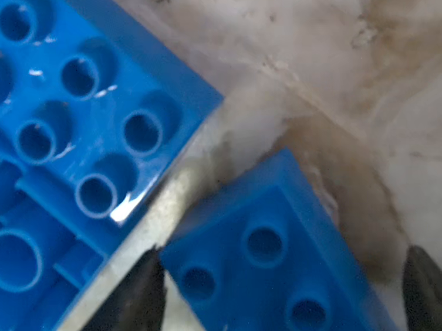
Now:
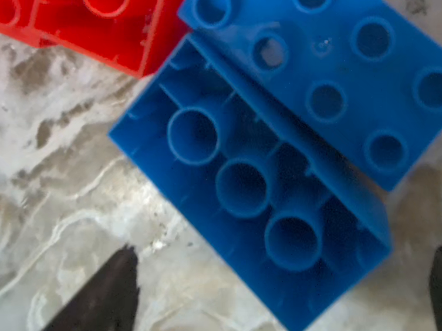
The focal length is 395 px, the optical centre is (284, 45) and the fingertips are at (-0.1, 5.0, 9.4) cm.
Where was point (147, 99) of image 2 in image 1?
out of view
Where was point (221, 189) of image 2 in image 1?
out of view
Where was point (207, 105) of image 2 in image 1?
out of view
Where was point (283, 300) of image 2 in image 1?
[18, 324]
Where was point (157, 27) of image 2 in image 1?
out of view
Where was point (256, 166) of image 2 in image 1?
out of view
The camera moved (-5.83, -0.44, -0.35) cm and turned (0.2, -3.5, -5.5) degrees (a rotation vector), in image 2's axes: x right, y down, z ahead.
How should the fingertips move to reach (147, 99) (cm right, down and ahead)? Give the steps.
Same point in image 1: out of view, so can't triangulate
Depth by eye ≈ 9.9 cm
Right of the camera = (x - centre x) × depth / focal length = (147 - 284) × 9.9 / 395 = -3.4 cm
Down from the camera = (y - centre y) × depth / focal length = (99 - 45) × 9.9 / 395 = 1.4 cm
From the fingertips = (right, down, depth) - fingertips = (-3.4, 1.4, 9.9) - (-0.1, 5.0, 9.4) = (-3.3, -3.6, 0.5) cm
Between the fingers? no
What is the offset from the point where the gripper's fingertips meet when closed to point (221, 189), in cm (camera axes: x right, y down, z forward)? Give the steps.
Same point in image 1: out of view, so can't triangulate
Depth by eye ≈ 9.6 cm
Right of the camera ≈ -1.5 cm
Down from the camera ≈ 3.3 cm
From the fingertips = (right, down, depth) - fingertips = (-1.5, 3.3, 9.6) - (-0.1, 5.0, 9.4) = (-1.4, -1.7, 0.2) cm
Between the fingers? maybe
